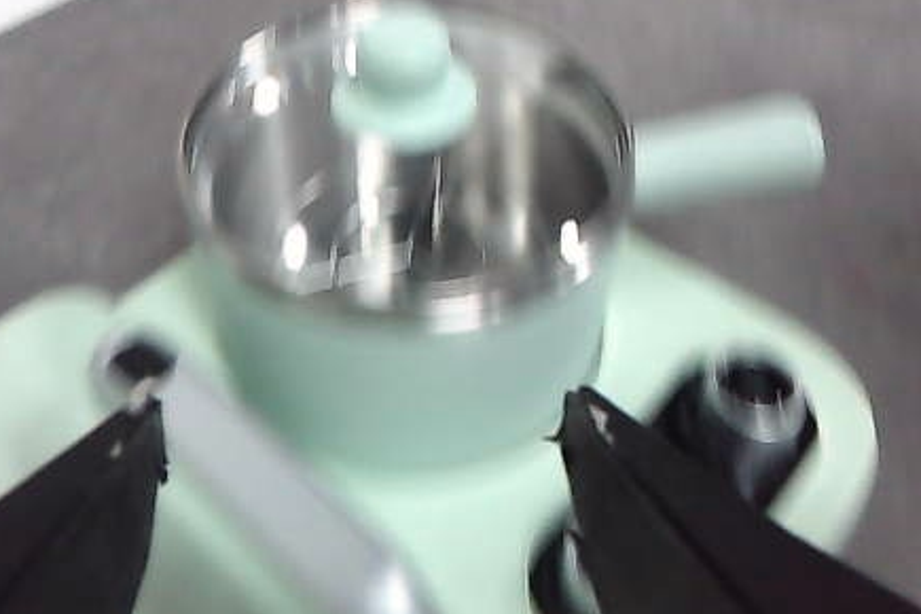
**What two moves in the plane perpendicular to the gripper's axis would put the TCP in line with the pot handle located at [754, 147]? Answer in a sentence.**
It's 14.7 centimeters to the right and 4.1 centimeters down in the gripper's frame.

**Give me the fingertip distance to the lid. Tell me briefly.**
Estimated at 19.7 centimeters.

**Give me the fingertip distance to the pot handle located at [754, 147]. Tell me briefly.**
Estimated at 28.7 centimeters.

